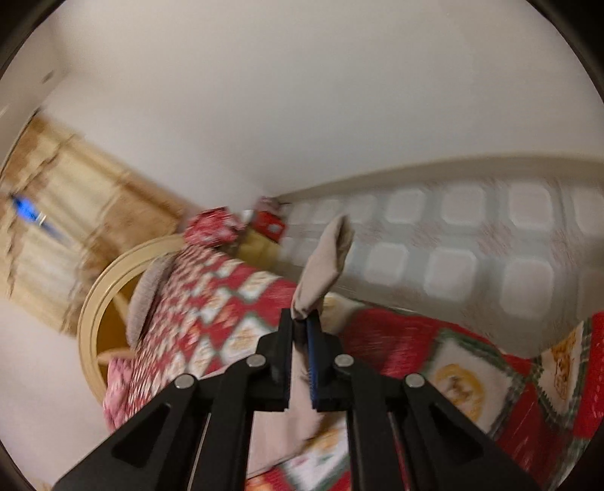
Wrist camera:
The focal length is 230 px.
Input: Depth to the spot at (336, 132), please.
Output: 0.913 metres
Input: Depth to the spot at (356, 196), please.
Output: 1.295 metres
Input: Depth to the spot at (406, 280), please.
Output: 0.815 metres
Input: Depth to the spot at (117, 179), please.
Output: 1.196 metres
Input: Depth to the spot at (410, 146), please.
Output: 0.798 metres
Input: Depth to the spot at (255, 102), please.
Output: 0.891 metres
